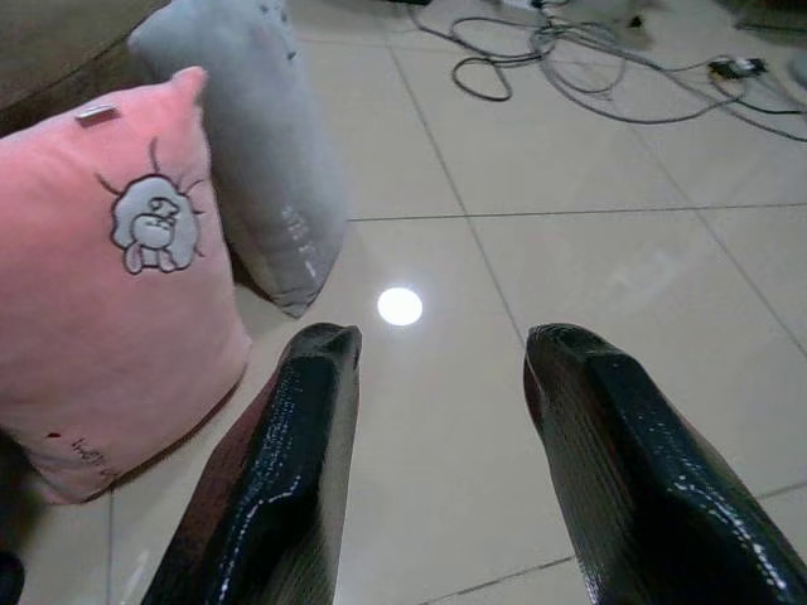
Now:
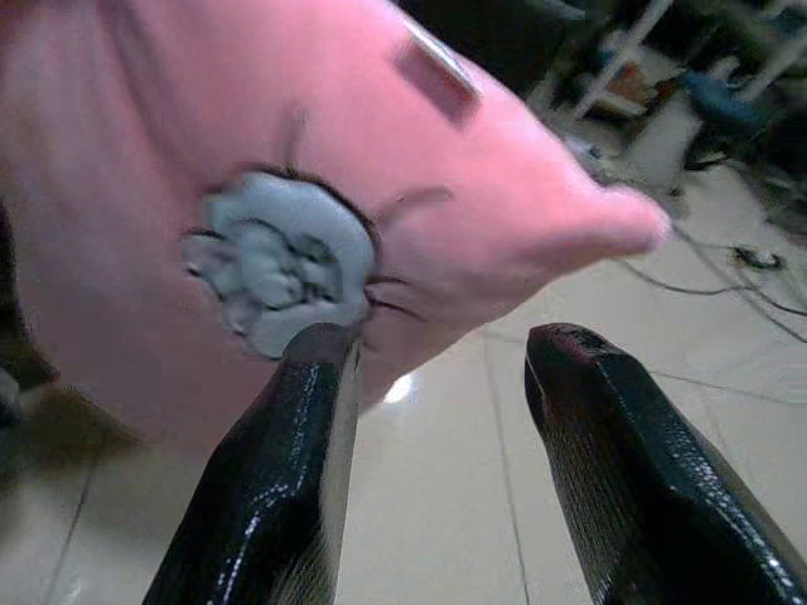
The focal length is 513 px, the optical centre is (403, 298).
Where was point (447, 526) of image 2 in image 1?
[477, 405]
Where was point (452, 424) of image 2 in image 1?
[458, 312]
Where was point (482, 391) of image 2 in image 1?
[480, 273]
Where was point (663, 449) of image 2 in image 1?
on the gripper
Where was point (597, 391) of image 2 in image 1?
on the gripper
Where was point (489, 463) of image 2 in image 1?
[504, 338]
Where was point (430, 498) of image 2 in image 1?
[454, 385]
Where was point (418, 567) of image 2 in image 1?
[458, 449]
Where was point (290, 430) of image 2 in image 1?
on the gripper
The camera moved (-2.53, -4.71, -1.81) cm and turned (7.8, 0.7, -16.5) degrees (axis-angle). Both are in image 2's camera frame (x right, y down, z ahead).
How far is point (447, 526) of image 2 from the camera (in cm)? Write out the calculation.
In image 1: (477, 405)
Lens distortion: small
Corrected for the turn = (477, 405) rotated by (-7.8, -0.7, 16.5) degrees = (429, 496)
Shift in y = 496 - 526 = -30 px
Pixels from centre = 496 - 298 = 198 px
Depth = (focal length · move down - pixels from centre · move ahead) / shift = (513 · (-4.71) - 198 · (-1.81)) / (-30) = (-2416.23 - (-358.38)) / (-30) = -2057.85 / (-30) = 68.6 cm
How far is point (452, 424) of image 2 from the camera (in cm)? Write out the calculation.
In image 1: (458, 312)
Lens distortion: small
Corrected for the turn = (458, 312) rotated by (-7.8, -0.7, 16.5) degrees = (436, 396)
Shift in y = 396 - 424 = -28 px
Pixels from centre = 396 - 298 = 98 px
Depth = (focal length · move down - pixels from centre · move ahead) / shift = (513 · (-4.71) - 98 · (-1.81)) / (-28) = (-2416.23 - (-177.38)) / (-28) = -2238.85 / (-28) = 80.0 cm
